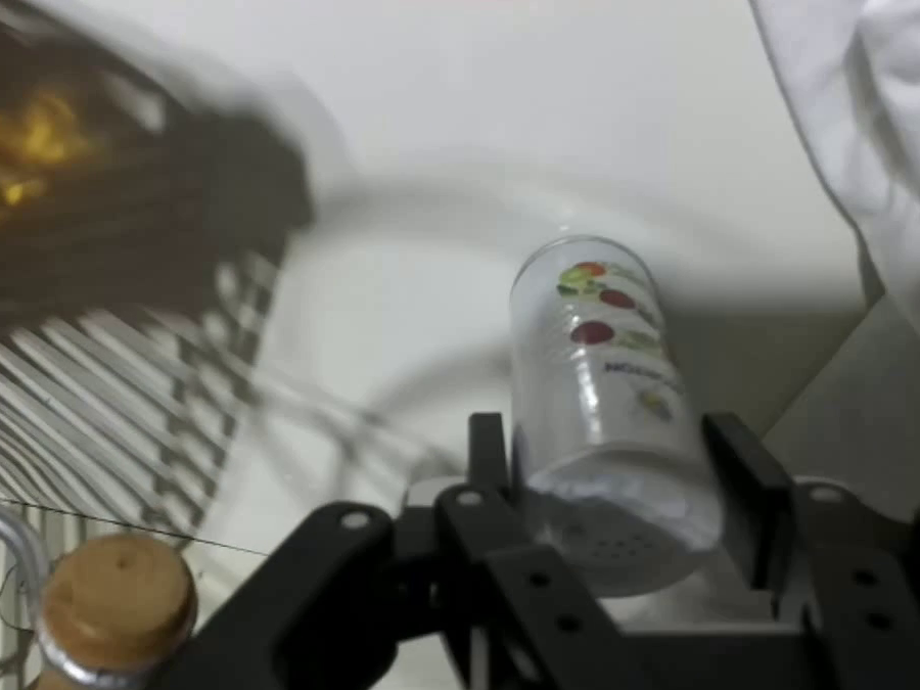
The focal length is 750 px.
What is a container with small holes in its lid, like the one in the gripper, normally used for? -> It is normally used for sprinkling seasoning, such as salt or spices, onto food.
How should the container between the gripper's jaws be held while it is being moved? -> Firmly, without squeezing too hard.
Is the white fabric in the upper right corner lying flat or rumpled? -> It is rumpled, with visible folds.
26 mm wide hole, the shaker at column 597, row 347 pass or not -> no
